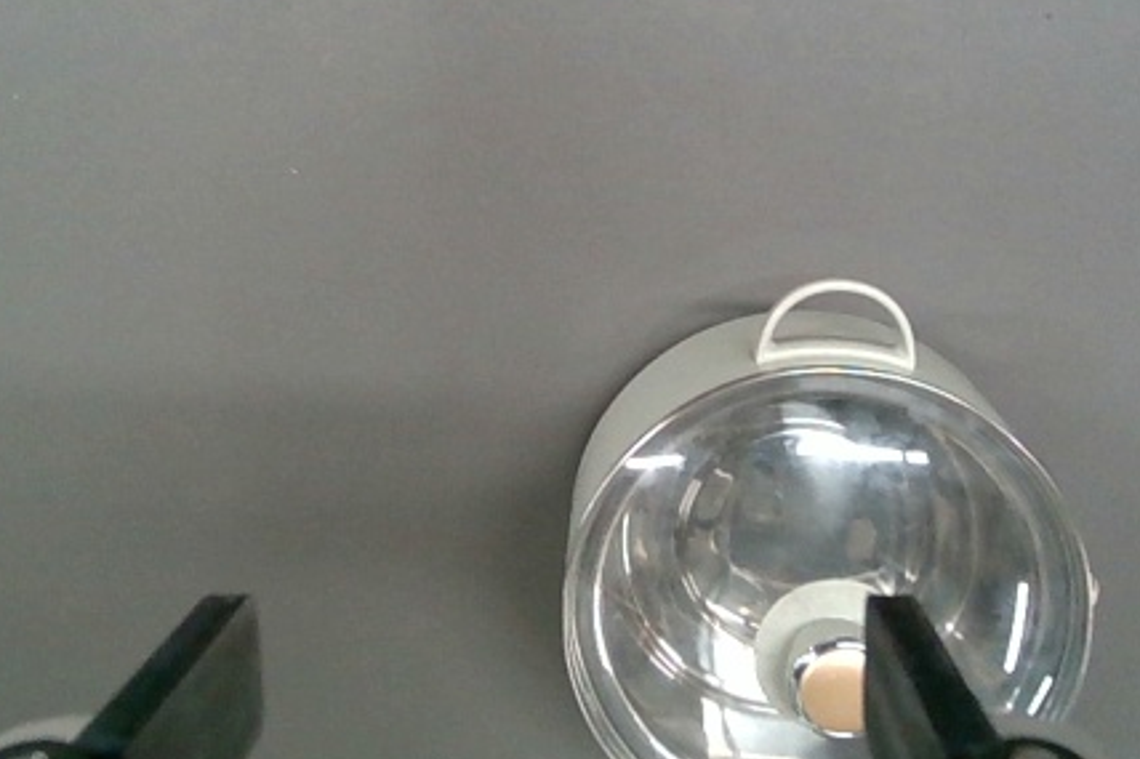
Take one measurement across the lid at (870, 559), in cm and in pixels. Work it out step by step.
Physical size ≈ 23.2 cm
Edge pixels: (602, 744), (1026, 453)
Size in the image = sqrt((1026 - 602)^2 + (744 - 453)^2) = 514 px
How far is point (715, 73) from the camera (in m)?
0.56
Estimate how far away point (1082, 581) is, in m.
0.46
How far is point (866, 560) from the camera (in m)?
0.58
